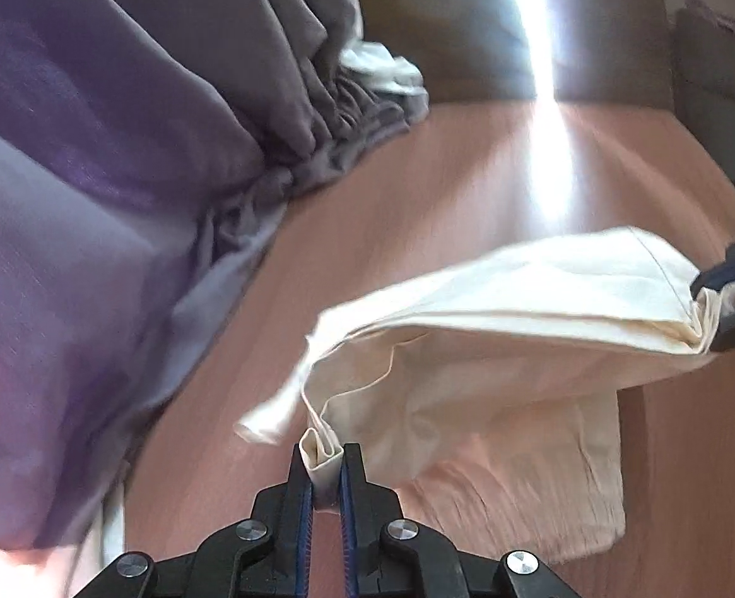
> What's the as-the-crow-flies distance from the surface at [188, 424] to the reddish-brown wooden table seen at [488, 180] (cm)? Answer "not visible" if you can't see it.
37.8 centimetres
> What's the distance to the surface at [137, 155] from the camera position (cm)?
27.6 centimetres or so.
> Please give distance of the surface at [384, 534] from the surface at [277, 514]. Answer in cm.
Best guess: 2.7 centimetres.
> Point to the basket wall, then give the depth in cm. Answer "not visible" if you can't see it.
not visible
